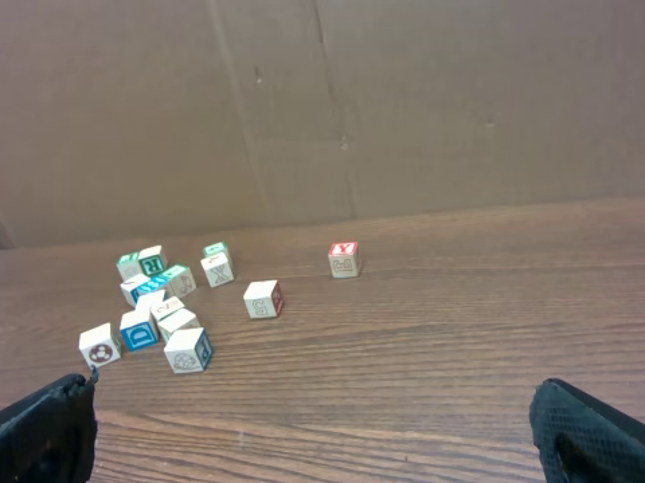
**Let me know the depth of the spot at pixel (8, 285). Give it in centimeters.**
70.7 centimeters.

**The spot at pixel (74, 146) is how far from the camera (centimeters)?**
75.8 centimeters.

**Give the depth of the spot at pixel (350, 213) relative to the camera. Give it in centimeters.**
65.7 centimeters.

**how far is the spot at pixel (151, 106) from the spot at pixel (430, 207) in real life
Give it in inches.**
17.7 inches.

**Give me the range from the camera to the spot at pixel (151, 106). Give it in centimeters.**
66.8 centimeters.

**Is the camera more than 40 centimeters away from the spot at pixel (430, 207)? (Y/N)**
Y.

